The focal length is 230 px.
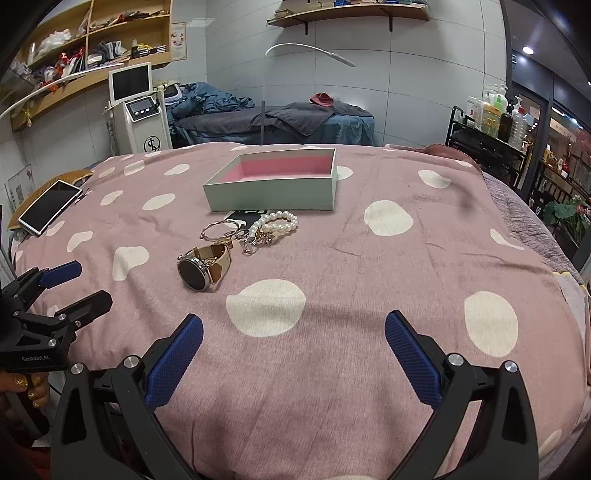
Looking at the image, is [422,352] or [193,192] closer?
[422,352]

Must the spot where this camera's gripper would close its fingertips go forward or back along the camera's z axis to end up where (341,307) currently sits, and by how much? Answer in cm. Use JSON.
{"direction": "forward", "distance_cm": 3.7}

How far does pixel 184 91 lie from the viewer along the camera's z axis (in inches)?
63.11

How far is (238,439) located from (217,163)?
1.824 feet

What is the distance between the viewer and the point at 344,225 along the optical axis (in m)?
0.277

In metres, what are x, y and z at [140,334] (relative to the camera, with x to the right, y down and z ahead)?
(-0.141, 0.078, 0.161)

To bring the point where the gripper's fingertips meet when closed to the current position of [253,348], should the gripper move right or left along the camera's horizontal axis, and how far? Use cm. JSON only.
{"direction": "left", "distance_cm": 3.2}

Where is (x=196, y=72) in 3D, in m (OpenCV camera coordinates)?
(-1.256, -2.239, 2.018)

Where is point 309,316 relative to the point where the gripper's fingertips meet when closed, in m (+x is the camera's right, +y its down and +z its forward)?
(0.010, 0.015, 0.038)

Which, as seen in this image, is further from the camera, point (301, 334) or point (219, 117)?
point (219, 117)

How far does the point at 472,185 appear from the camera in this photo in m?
0.345

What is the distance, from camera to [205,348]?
154 millimetres

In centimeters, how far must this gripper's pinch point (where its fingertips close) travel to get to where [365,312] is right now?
6.1

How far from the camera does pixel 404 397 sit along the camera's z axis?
0.380 ft

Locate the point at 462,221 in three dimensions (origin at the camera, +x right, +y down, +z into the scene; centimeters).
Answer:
(24.0, -3.9, 26.0)

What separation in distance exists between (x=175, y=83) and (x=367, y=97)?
6.689ft

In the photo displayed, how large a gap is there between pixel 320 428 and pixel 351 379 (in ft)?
0.133

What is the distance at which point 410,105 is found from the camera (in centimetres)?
105.0

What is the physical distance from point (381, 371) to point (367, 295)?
0.213 feet

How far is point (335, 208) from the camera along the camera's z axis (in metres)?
0.312

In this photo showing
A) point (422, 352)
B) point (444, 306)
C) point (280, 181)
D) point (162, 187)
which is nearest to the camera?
point (422, 352)

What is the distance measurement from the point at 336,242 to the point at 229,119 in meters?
1.339

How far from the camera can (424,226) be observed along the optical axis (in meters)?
0.258

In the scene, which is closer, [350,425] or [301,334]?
[350,425]

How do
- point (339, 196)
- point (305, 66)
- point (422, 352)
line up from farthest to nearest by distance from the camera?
point (305, 66) → point (339, 196) → point (422, 352)

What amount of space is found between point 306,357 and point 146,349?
136 mm

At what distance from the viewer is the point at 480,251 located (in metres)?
0.207
